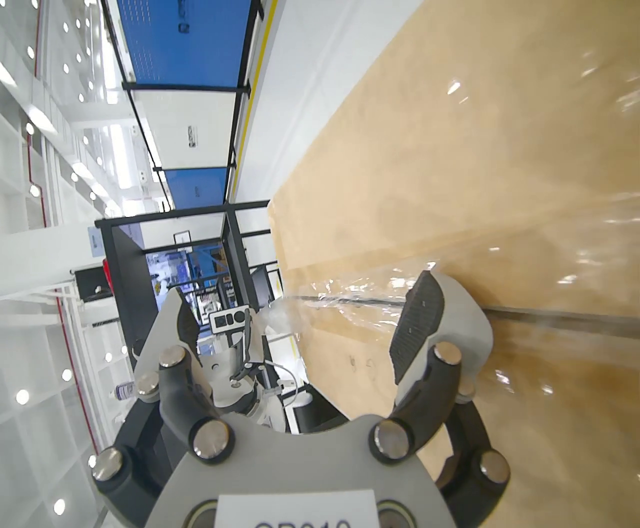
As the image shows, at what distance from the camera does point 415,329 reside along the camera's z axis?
85mm

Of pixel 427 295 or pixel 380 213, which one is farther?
pixel 380 213

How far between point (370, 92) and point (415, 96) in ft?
0.103

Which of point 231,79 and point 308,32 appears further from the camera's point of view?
point 231,79

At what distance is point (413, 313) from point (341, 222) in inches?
3.18

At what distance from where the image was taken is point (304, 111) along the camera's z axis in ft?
5.440

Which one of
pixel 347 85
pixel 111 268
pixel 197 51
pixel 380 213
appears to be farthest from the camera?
pixel 197 51

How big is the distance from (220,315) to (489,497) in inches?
13.32

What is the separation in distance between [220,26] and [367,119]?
252.9 centimetres

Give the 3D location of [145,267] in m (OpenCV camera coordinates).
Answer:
(-0.595, 0.004, 0.852)

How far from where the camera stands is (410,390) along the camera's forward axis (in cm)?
6.7

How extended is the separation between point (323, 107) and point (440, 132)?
5.446 ft

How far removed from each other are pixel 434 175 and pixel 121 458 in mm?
133

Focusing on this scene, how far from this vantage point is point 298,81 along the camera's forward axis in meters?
1.639

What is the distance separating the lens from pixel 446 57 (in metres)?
0.072

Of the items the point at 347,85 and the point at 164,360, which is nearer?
the point at 164,360

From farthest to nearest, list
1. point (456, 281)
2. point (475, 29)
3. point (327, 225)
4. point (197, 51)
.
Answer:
point (197, 51) > point (327, 225) > point (456, 281) > point (475, 29)

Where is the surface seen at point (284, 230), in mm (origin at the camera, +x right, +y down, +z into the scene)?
(-29, -36, 253)

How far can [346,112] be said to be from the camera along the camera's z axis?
130 millimetres

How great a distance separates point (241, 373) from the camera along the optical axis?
0.261 metres

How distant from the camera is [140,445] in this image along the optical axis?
0.220ft

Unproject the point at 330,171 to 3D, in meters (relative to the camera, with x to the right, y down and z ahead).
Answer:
(0.012, -0.060, 0.152)

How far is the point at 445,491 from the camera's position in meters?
0.062
